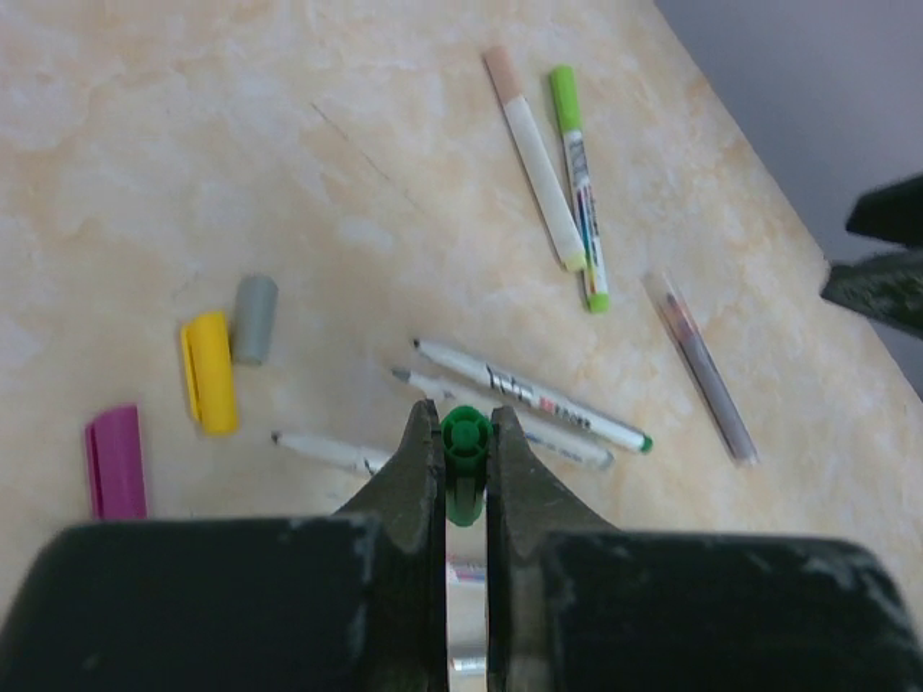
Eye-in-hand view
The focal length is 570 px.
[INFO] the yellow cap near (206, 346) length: 1.6in
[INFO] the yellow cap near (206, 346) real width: 0.6in
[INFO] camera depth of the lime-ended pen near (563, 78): 12.1in
